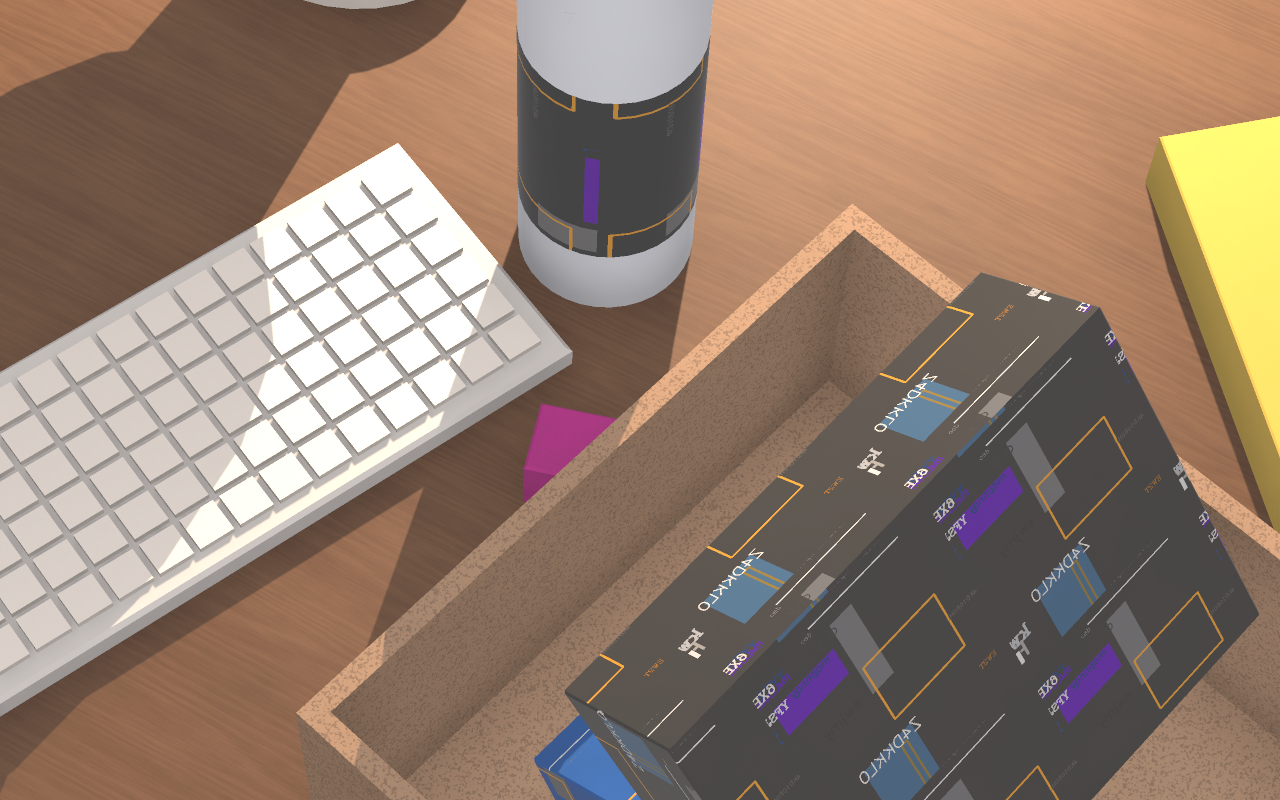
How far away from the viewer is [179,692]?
3.926 feet

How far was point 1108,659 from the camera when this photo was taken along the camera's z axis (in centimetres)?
105.3

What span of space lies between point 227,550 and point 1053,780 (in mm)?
357

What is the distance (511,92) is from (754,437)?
212mm

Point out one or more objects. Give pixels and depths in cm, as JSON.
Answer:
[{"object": "box", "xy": [938, 587], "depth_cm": 99.9}]

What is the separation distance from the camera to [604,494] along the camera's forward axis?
45.01 inches

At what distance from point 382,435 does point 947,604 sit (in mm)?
318

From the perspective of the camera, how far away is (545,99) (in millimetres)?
1177

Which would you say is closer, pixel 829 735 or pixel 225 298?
pixel 829 735

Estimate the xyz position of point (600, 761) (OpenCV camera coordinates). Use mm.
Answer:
(-14, 133, 1106)

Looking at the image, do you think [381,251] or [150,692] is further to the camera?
[381,251]

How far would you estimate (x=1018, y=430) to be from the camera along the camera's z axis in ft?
3.292

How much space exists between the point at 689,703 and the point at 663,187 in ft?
1.053

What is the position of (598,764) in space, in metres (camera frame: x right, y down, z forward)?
(-0.015, 0.134, 1.105)

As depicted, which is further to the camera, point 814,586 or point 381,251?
point 381,251

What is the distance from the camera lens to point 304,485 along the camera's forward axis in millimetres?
1225

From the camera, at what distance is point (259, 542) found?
47.91 inches

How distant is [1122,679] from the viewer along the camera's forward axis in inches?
41.72
